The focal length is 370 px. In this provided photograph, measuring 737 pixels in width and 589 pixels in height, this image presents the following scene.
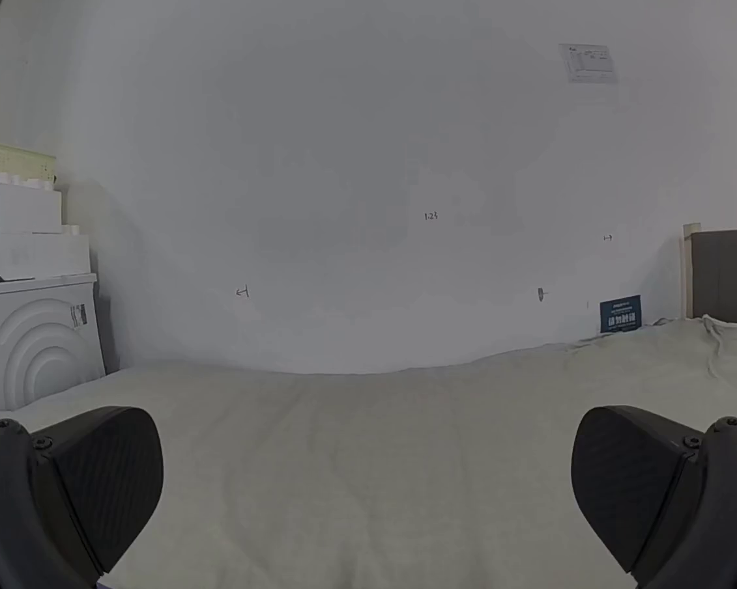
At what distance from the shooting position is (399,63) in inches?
42.04

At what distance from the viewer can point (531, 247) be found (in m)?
1.11

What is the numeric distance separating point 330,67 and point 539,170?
2.613ft

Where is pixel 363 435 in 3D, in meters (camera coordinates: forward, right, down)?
(0.720, -0.009, 0.286)

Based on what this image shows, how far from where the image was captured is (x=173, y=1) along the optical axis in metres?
1.09

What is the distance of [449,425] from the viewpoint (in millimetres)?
715

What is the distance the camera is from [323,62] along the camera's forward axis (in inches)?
42.85

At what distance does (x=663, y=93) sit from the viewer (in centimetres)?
97.9

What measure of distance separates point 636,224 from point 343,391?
1.12 m

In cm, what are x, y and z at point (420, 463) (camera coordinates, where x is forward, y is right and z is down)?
(59.6, 8.7, 29.2)

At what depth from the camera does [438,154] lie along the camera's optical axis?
3.613 ft

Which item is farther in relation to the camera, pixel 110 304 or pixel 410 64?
pixel 110 304

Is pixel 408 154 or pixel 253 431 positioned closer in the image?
pixel 253 431

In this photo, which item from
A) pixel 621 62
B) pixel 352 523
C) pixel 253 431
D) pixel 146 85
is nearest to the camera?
pixel 352 523

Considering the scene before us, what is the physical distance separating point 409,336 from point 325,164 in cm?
61.8

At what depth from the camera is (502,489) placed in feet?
1.60

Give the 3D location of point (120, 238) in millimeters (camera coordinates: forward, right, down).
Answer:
(1245, -987, -184)

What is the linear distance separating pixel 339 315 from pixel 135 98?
1205 mm

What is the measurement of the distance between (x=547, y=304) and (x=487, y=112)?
66.3 cm

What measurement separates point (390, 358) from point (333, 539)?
0.79 metres

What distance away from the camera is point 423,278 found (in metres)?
1.15

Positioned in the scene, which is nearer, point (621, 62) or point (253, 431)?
point (253, 431)

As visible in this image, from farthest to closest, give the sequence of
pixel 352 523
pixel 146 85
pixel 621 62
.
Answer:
pixel 146 85, pixel 621 62, pixel 352 523
